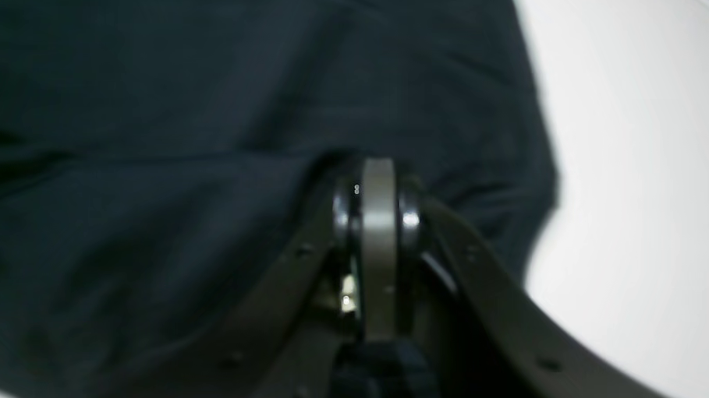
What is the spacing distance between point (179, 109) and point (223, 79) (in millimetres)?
29

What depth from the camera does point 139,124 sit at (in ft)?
0.710

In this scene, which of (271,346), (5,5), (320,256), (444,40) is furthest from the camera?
(444,40)

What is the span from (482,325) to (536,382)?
14mm

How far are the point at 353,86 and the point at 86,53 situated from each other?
0.457 feet

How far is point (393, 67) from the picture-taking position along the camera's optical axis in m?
0.279

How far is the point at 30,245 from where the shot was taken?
17.0 cm

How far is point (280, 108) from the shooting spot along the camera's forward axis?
0.238m

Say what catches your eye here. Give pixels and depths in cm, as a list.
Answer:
- cloth [118, 79]: 22.2 cm

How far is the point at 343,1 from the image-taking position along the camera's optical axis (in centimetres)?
28.1

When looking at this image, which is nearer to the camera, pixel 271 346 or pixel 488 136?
pixel 271 346

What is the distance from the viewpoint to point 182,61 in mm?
234

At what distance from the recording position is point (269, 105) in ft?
0.777

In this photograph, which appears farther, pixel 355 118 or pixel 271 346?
pixel 355 118

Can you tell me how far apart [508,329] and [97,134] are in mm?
211

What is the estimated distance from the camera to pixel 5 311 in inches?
6.68

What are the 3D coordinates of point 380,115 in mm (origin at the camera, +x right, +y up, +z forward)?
(16, 51, 263)

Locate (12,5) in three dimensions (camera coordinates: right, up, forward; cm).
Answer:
(-16.5, 9.4, 21.8)
